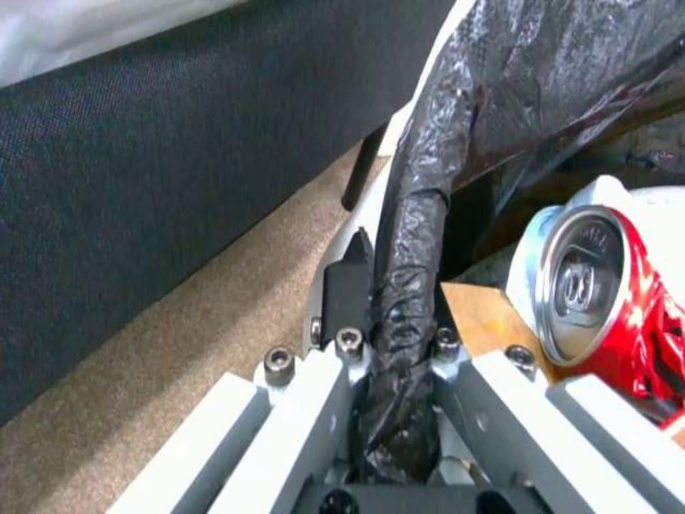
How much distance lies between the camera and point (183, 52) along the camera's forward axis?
145 millimetres

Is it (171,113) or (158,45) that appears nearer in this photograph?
(158,45)

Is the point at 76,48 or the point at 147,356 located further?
the point at 147,356

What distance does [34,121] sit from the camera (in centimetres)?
11.7

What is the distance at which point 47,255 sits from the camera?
0.148m

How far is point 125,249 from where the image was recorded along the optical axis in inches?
7.20

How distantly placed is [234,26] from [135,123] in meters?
0.054

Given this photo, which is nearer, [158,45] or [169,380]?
[158,45]

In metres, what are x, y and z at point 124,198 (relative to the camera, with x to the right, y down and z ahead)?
(-0.102, -0.020, 0.164)

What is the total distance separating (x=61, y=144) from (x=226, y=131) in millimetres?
78

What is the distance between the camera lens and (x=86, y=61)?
0.120 metres

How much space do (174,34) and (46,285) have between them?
0.103 meters

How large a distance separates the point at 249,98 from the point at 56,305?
0.405 ft

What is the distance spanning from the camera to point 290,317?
0.475m

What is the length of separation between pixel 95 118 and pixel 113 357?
334 mm

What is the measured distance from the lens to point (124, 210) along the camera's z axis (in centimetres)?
16.7

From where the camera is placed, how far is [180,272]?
23.9cm

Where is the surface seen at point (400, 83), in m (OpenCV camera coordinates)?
(0.061, -0.130, 0.349)

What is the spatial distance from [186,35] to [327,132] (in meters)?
0.152

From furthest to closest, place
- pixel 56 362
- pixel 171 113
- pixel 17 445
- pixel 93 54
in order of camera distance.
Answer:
pixel 17 445 → pixel 56 362 → pixel 171 113 → pixel 93 54

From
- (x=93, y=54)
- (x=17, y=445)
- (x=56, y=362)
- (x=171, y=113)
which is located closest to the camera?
(x=93, y=54)

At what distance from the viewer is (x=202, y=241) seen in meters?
0.236

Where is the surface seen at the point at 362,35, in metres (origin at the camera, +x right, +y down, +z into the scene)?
(0.016, -0.115, 0.242)
